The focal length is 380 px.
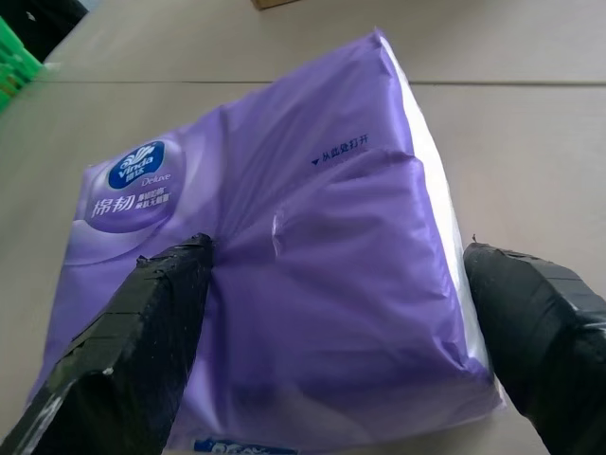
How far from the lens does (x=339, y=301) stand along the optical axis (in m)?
0.072

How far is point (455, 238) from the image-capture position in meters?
0.086

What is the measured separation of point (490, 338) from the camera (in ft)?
0.256

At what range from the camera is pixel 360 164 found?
0.084 m

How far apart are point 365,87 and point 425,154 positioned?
2.5cm

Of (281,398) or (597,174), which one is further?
(597,174)

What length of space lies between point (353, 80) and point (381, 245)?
0.051 meters

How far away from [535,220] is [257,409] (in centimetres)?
10.2

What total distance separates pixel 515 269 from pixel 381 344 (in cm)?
3.3

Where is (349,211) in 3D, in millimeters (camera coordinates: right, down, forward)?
(11, -3, 78)

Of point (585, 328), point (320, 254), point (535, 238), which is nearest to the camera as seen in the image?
point (585, 328)

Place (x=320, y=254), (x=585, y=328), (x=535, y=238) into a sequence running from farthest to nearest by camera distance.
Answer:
(x=535, y=238)
(x=320, y=254)
(x=585, y=328)

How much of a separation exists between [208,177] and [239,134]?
0.058ft

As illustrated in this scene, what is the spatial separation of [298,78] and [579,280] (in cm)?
9.1

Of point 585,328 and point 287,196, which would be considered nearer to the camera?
point 585,328

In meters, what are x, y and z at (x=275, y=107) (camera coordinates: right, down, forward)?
(-0.007, -0.038, 0.117)

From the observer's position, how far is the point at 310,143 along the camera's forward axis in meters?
0.099

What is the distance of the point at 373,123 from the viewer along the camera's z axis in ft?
0.289

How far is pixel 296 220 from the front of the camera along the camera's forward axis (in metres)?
0.085

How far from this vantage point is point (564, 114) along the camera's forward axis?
13.3cm

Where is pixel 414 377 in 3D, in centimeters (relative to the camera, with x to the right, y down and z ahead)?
(2.0, 2.6, 6.3)

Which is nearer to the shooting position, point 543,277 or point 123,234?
point 543,277

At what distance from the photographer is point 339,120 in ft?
0.314
